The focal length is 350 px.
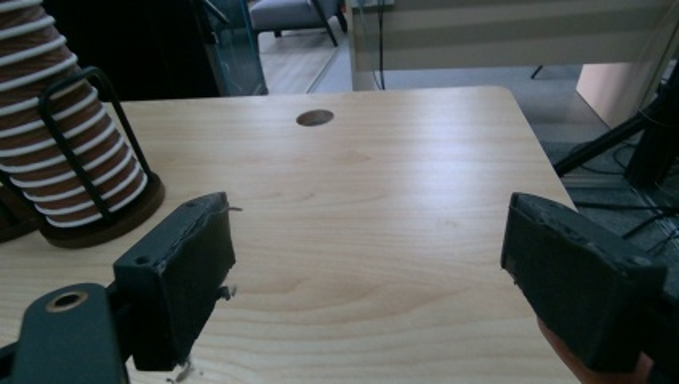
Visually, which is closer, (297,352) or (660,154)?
(297,352)

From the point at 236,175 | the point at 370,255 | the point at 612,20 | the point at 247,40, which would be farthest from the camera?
the point at 247,40

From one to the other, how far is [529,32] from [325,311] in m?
1.493

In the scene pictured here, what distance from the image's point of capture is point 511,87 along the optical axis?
1.999 metres

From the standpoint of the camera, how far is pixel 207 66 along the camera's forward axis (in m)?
1.497

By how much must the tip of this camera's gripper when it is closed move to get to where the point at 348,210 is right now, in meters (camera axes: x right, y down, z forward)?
(0.000, 0.007, 0.186)

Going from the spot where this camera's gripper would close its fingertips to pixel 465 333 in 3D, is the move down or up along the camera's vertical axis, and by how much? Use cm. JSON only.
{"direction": "down", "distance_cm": 7.3}

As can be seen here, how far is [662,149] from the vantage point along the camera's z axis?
1.083 meters

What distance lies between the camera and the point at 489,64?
1.419m

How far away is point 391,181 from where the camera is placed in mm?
325

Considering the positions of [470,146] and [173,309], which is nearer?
[173,309]

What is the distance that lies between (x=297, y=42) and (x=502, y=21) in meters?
2.469

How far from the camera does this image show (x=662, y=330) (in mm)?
59

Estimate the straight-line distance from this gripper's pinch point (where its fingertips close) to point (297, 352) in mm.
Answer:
128

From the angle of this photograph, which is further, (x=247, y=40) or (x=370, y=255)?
(x=247, y=40)

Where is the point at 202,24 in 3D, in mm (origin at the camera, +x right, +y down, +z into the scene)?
(-562, -698, 1435)

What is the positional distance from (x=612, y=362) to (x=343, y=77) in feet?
8.319

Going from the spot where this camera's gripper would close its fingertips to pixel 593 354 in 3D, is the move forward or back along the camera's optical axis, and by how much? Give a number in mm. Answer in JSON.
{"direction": "back", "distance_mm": 45}

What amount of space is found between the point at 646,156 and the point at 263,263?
4.510 feet

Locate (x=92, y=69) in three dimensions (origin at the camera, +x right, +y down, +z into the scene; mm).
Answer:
(-193, -97, 271)

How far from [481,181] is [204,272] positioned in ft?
0.920

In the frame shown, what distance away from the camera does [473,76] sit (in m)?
2.200

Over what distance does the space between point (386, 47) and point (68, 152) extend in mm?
1387

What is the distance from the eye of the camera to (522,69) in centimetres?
219.7

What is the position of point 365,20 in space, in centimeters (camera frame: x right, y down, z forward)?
(11.4, -69.8, 139.8)

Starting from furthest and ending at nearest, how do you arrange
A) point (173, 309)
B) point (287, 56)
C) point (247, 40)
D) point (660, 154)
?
point (287, 56), point (247, 40), point (660, 154), point (173, 309)

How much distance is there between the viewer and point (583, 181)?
4.110 feet
